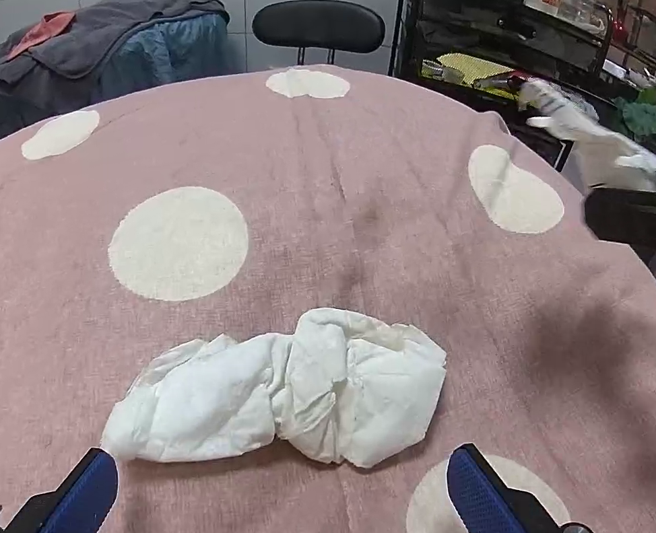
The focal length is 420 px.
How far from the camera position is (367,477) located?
149 mm

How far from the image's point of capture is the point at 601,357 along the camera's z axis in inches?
6.62

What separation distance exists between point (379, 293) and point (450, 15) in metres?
0.62

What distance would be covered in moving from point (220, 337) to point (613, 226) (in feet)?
0.51

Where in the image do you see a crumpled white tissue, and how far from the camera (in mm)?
[283, 399], 147 mm

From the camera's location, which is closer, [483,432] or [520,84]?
[483,432]

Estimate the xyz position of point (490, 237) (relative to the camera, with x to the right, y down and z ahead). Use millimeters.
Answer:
(87, -18, 212)

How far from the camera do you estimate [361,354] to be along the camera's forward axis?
16.2cm

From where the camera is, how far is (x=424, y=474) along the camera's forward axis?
0.492 feet

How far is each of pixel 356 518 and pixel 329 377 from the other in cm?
5.6

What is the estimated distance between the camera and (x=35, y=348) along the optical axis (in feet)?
0.47

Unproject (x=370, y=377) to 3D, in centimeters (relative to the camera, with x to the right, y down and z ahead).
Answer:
(1.7, 4.3, 15.7)

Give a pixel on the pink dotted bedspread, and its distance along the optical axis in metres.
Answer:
(215,165), 0.232 metres

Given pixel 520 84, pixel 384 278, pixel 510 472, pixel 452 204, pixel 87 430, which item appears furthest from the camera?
pixel 520 84

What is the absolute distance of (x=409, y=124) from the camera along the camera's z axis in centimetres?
26.9

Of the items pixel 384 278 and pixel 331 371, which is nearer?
pixel 331 371

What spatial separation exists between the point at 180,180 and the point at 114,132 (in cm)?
10.0

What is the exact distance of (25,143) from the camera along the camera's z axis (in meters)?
0.27

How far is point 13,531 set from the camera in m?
0.05
